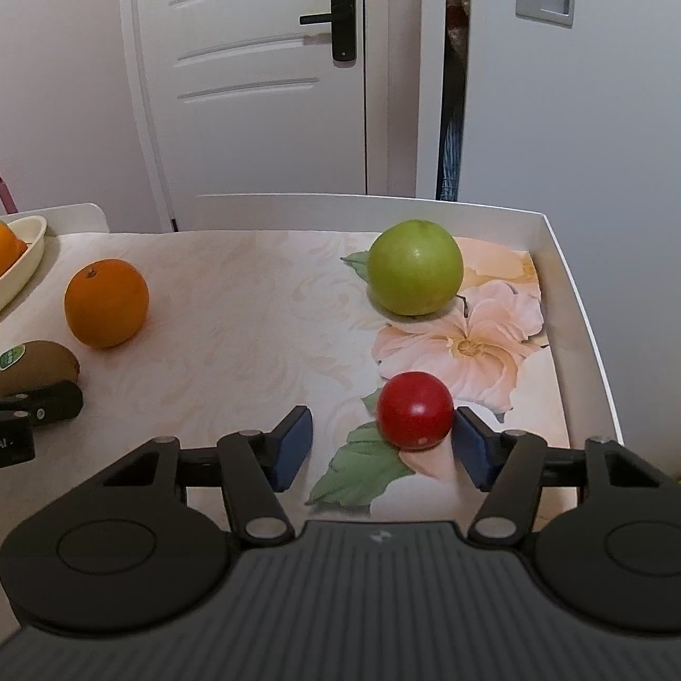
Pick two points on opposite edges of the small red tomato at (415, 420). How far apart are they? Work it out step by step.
Actual span ≈ 3.2 cm
Endpoints: (415, 371), (415, 449)
Span in pixels = 449 - 371 = 78 px
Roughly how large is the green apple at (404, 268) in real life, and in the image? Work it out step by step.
Actual span ≈ 5.1 cm
Endpoints: (367, 272), (462, 262)
Span in pixels = √((462 - 367)² + (272 - 262)²) = 96 px
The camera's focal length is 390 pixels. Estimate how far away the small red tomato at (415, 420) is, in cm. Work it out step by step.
Distance from the camera = focal length · actual span / span in pixels = 390 · 3.2 / 78 = 16.0 cm
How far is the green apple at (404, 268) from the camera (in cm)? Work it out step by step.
Distance from the camera = focal length · actual span / span in pixels = 390 · 5.1 / 96 = 20.7 cm
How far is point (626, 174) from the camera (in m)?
0.273
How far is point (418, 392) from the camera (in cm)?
15.0
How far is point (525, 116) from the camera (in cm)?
26.2
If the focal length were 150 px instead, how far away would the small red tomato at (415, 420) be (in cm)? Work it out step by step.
Distance from the camera = focal length · actual span / span in pixels = 150 · 3.2 / 78 = 6.2 cm
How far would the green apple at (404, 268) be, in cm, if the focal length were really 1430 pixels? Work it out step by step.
Distance from the camera = focal length · actual span / span in pixels = 1430 · 5.1 / 96 = 76.0 cm
